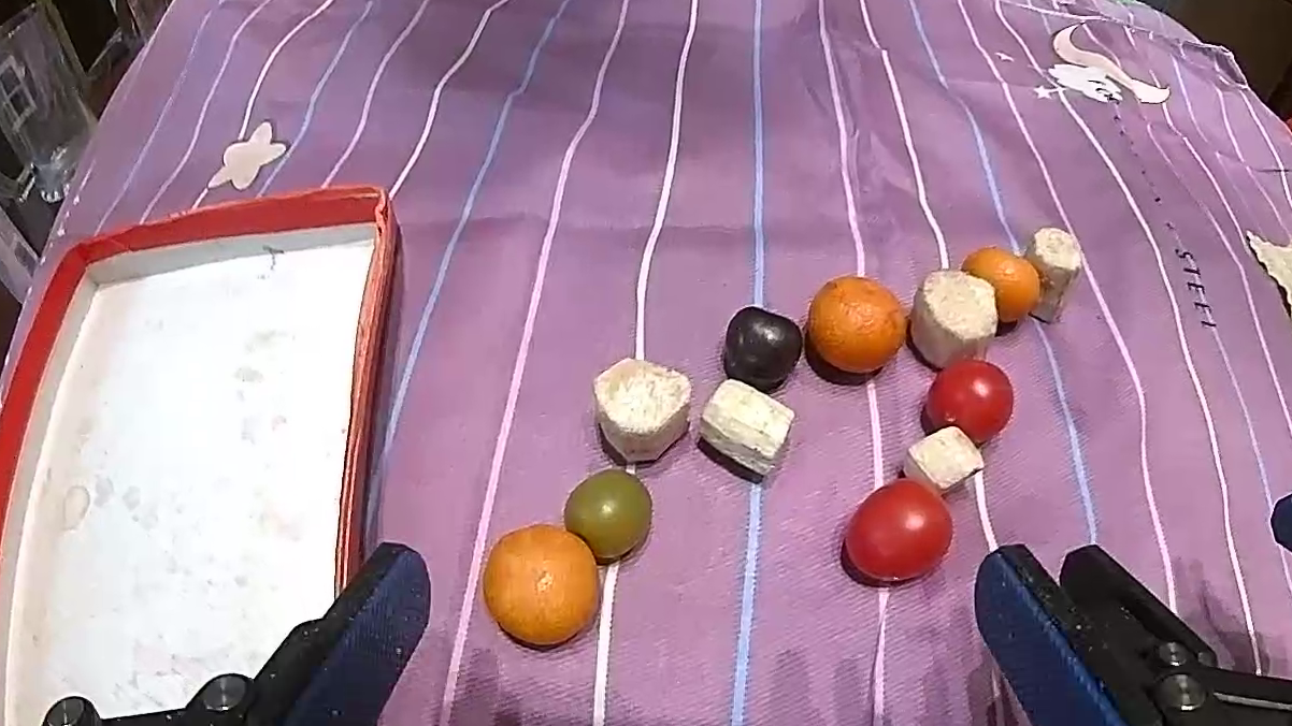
### From the camera's view, would pushing the green fruit @ (607, 509) on its left side make it slide toward the big orange mandarin @ (858, 325)?
yes

### Starting at the big orange mandarin @ (858, 325) and applying the offset to the green fruit @ (607, 509) twice, on which side of the green fruit @ (607, 509) do you land, right or left?
left

### Which way should the red-rimmed white tray @ (166, 514) be pushed to move it toward the nearest side edge of the photo, right or left?
left

### With y pointing up, when moving the mouse from the big orange mandarin @ (858, 325) to the green fruit @ (607, 509), is the vertical offset positive or negative?
negative

